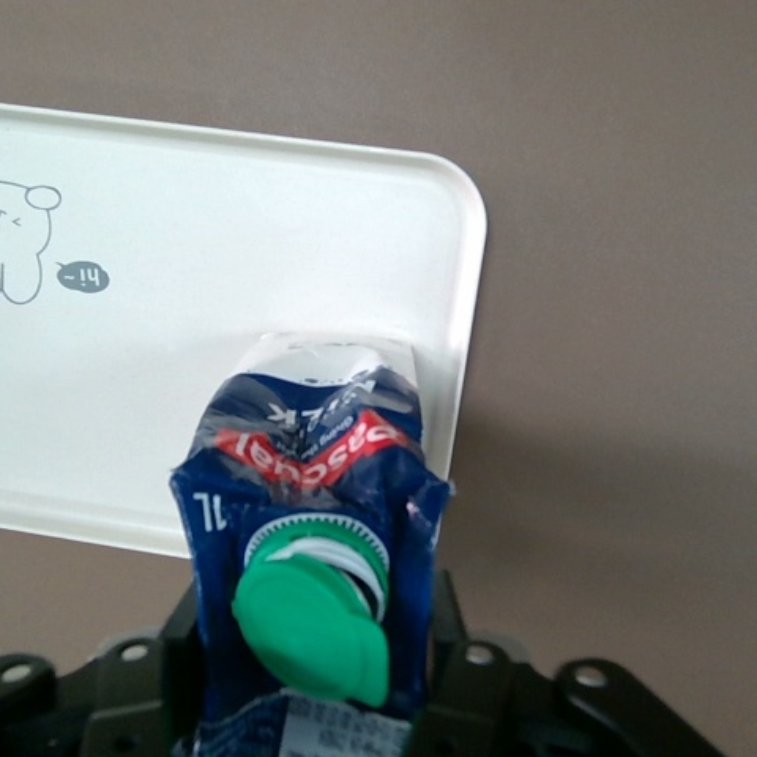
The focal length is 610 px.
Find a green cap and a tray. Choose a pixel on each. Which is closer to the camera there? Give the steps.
Green cap: at (309, 626), depth ≈ 11.3 cm
Tray: at (82, 268), depth ≈ 31.5 cm
Depths: 11.3 < 31.5
Closer to the camera: green cap
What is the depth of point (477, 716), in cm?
9.4
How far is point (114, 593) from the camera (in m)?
0.340
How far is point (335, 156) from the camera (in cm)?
30.0
